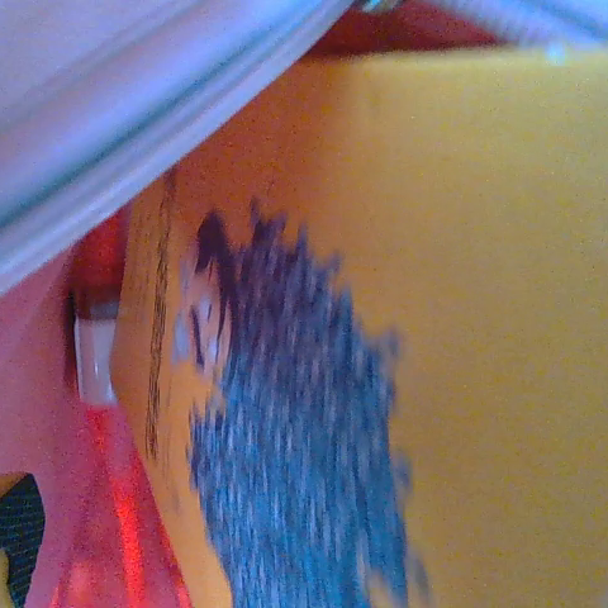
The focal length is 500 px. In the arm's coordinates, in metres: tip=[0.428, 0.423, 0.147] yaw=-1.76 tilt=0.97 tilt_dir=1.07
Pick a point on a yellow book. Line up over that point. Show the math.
Yellow book: at (484, 317)
Going straight down, the gripper lands at: (288, 474)
Gap right in the picture ≈ 0.035 m
Gap up in the picture ≈ 0.038 m
Picture right, in the arm's axes = (cos(yaw), sin(yaw)) = (cos(-1.76), sin(-1.76)) = (-0.188, -0.982)
Picture up, in the arm's axes = (-sin(yaw), cos(yaw)) = (0.982, -0.188)
Move = gap right × picture right + gap up × picture up = 0.035 × (-0.188, -0.982) + 0.038 × (0.982, -0.188) = (0.031, -0.042) m
Goal = tip + move = (0.428, 0.423) + (0.031, -0.042) = (0.459, 0.381) m
Distance to move = √(0.031² + (-0.042)²) = 0.052 m
Lined up to begin with (within 0.02 m)? 0.052 ≥ 0.02, so no
